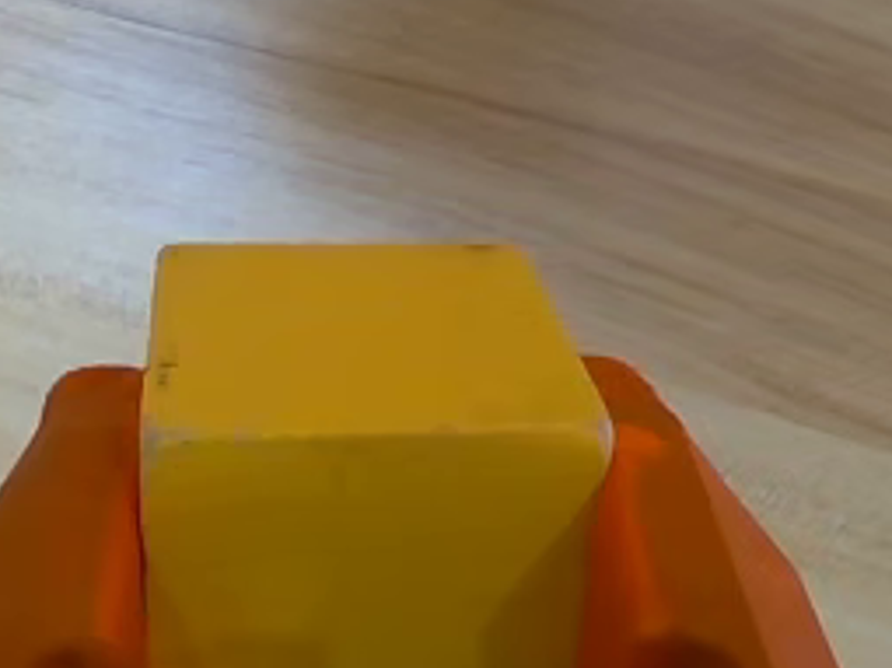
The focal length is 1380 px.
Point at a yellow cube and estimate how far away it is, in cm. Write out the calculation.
Position in the image: (372, 421)
Opposite edges: (141, 496), (589, 496)
Size in pixels = 589 − 141 = 448 px
Physical size ≈ 3.9 cm
Distance = focal length × physical size / size in pixels = 1380 × 3.9 / 448 = 12.0 cm
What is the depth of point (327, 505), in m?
0.119
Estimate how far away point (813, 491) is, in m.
0.256
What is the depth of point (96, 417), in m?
0.132
